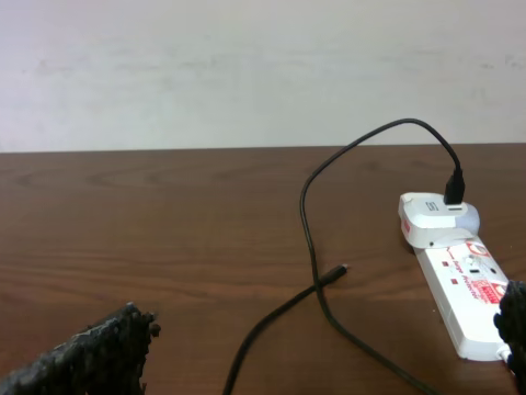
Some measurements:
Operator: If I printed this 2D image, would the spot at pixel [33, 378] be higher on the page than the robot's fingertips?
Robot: No.
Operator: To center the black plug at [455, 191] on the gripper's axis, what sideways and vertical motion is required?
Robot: In the tool frame, pointing the fingers straight at the black plug at [455, 191] calls for a shift of 13.8 centimetres right and 6.5 centimetres down.
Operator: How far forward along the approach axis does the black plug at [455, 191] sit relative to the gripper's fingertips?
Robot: Estimated 23.9 centimetres.
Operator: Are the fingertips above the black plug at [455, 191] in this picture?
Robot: No.
